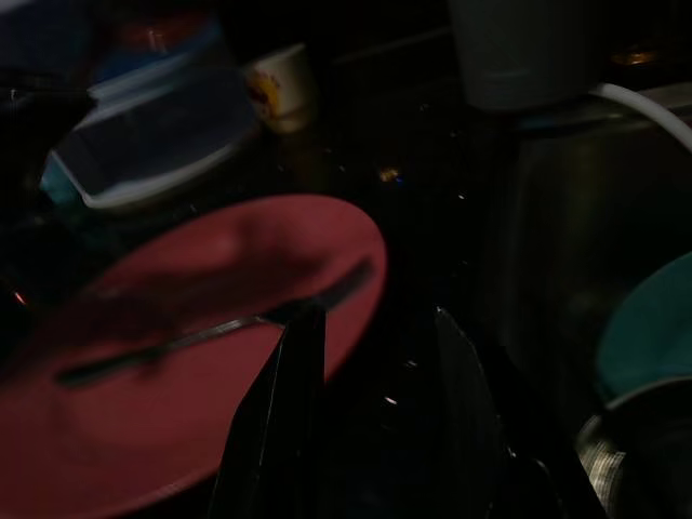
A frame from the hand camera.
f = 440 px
Question: What's the length of the vector from the spot at x=318, y=284 to the spot at x=240, y=70, in inches?
Answer: 14.7 in

Question: Which is farther away in this picture, the spot at x=318, y=284 or the spot at x=240, y=70?
Answer: the spot at x=240, y=70

Question: Work out how far the spot at x=218, y=177 is from the camera's viewpoint. Give it in inches.
Answer: 18.9 in

Question: Identify the one closer to the camera: the spot at x=211, y=269 or the spot at x=213, y=55.
Answer: the spot at x=211, y=269

Question: Check whether the distance from the camera to the spot at x=226, y=318 is below 20 in. (Y/N)
Answer: Y

Question: Estimate the distance from the camera to the spot at x=376, y=191. Give it in inches.
Answer: 12.9 in

